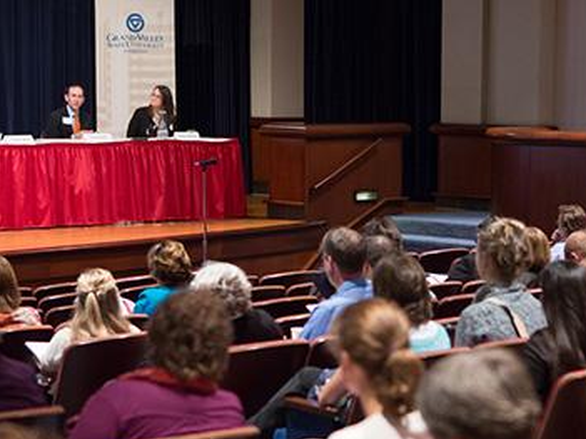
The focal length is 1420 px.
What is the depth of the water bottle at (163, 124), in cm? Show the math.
Edges: (165, 111), (162, 138)
Actual size ≈ 22.1 cm
Apparent size = √((165 − 162)² + (138 − 111)²) = 27 px
Depth = focal length × actual size / apparent size = 1420 × 22.1 / 27 = 1162.3 cm
